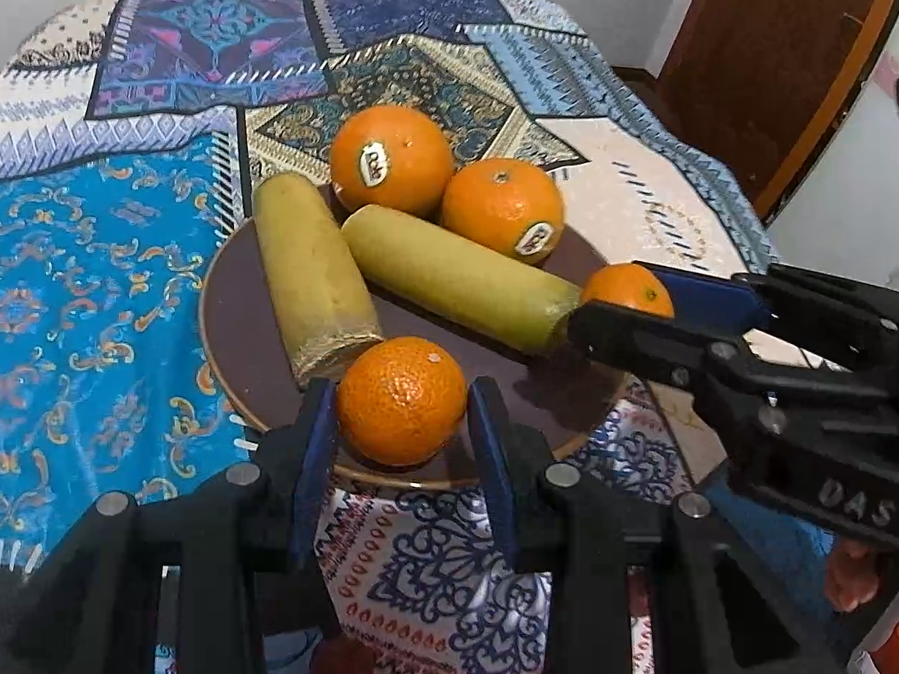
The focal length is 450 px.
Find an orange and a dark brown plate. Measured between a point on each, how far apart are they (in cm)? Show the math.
Orange: pixel (402, 396), depth: about 10.6 cm
Dark brown plate: pixel (247, 345), depth: about 16.4 cm
Difference across the image: about 6.0 cm
Depth difference = 16.4 - 10.6 = 5.8 cm
Total distance = sqrt(difference across the image^2 + depth difference^2) = sqrt(6.0^2 + 5.8^2) = 8.3 cm
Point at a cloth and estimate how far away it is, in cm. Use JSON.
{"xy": [39, 259], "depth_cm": 18.0}
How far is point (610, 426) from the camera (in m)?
0.177
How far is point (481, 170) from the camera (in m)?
0.213
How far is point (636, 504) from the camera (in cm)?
6.7
